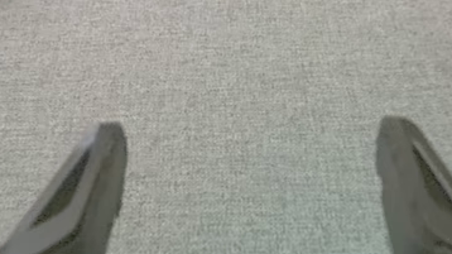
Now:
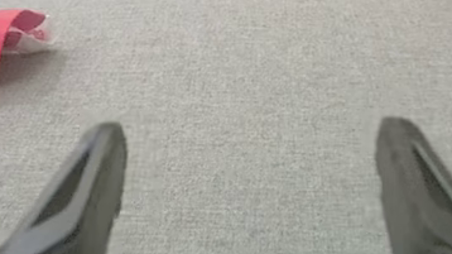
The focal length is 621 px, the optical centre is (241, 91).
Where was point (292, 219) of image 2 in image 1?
[201, 122]
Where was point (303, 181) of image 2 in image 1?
[215, 79]
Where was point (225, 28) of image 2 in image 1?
out of view
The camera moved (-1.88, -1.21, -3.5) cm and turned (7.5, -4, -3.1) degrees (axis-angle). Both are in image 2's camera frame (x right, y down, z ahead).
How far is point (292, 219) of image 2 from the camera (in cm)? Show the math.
Match in image 1: (201, 122)
Lens distortion: small
Without the rotation = (201, 122) rotated by (-7.5, 4, 3.1) degrees = (240, 203)
Disparity in x = 240 − 292 = -52 px
Pixels from centre = 240 − 241 = -1 px
Depth = (focal length × move right − pixels from centre × move ahead) ÷ disparity = (621 × (-1.88) − (-1) × (-3.5)) ÷ (-52) = (-1167.48 − 3.5) ÷ (-52) = -1170.98 ÷ (-52) = 22.5 cm
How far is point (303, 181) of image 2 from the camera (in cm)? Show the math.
Match in image 1: (215, 79)
Lens distortion: small
Without the rotation = (215, 79) rotated by (-7.5, 4, 3.1) degrees = (257, 160)
Disparity in x = 257 − 303 = -46 px
Pixels from centre = 257 − 241 = 16 px
Depth = (focal length × move right − pixels from centre × move ahead) ÷ disparity = (621 × (-1.88) − 16 × (-3.5)) ÷ (-46) = (-1167.48 − (-56)) ÷ (-46) = -1111.48 ÷ (-46) = 24.2 cm
